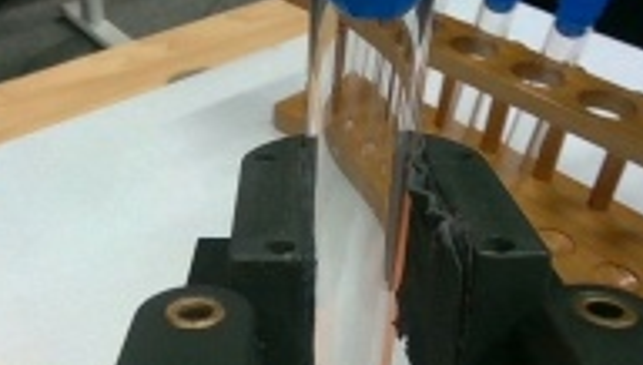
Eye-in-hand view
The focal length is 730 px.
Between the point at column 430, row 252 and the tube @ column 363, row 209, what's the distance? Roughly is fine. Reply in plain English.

Just about 12mm.

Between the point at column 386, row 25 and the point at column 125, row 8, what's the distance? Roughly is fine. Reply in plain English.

Just about 2067mm.

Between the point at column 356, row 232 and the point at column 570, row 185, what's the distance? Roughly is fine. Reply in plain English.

Just about 301mm.

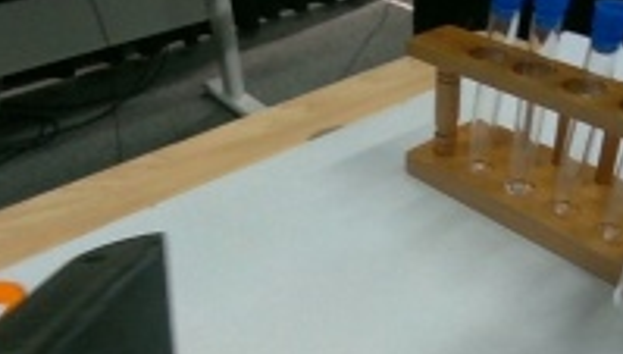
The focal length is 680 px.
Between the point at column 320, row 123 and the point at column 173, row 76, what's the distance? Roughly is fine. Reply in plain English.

Just about 1736mm.

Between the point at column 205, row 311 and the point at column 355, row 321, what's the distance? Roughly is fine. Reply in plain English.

Just about 74mm.

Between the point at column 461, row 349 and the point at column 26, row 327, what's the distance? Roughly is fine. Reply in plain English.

Just about 248mm.

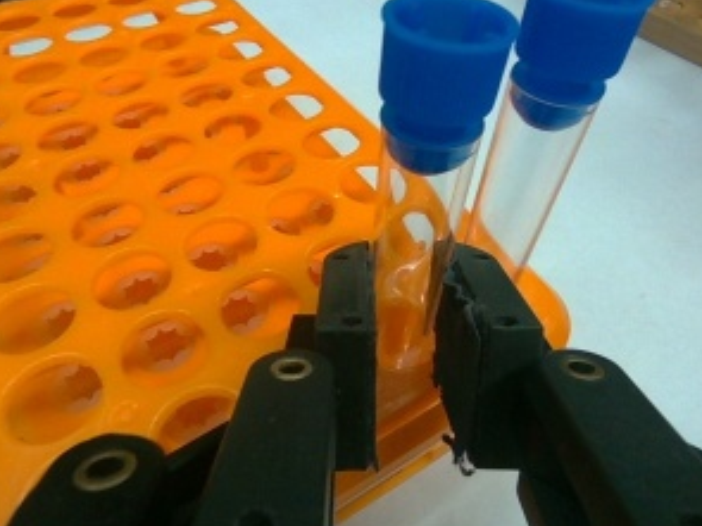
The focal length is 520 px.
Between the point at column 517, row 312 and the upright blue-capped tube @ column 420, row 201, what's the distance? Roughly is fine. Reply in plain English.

Just about 23mm.

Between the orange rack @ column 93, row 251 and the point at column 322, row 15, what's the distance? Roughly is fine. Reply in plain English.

Just about 252mm.

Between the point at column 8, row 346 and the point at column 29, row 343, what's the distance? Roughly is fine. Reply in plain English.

Just about 4mm.

